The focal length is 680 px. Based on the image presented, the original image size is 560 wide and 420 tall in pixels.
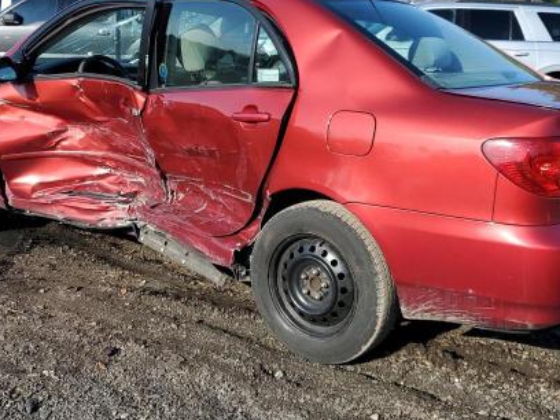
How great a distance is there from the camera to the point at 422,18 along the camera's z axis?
3.68m

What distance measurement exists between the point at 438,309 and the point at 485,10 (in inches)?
291

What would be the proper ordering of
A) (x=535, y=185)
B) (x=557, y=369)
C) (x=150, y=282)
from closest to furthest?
1. (x=535, y=185)
2. (x=557, y=369)
3. (x=150, y=282)

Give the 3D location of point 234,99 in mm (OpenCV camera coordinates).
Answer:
(-219, -527, 3221)

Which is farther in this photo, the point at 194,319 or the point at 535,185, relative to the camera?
the point at 194,319

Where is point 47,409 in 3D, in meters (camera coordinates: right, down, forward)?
(-0.91, 0.78, 2.70)

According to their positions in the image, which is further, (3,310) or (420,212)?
(3,310)

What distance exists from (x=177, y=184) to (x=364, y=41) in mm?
1262

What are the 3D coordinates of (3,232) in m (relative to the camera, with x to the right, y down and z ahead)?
(-1.92, 0.16, 4.74)

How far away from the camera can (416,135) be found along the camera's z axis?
8.74 feet

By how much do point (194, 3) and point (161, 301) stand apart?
161cm

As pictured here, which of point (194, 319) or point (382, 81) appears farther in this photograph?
point (194, 319)

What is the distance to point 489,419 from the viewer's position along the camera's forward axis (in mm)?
2712

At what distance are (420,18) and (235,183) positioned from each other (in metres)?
1.39

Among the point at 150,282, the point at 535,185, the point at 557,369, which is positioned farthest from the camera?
the point at 150,282

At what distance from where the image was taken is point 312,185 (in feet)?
9.68

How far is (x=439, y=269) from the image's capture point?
8.78 ft

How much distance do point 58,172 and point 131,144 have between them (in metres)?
0.68

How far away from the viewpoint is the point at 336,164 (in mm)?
2871

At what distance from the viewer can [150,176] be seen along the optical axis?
12.3 ft

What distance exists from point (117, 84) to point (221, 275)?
3.96 ft

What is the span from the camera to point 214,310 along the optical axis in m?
3.65

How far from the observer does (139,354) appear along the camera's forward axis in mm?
3154
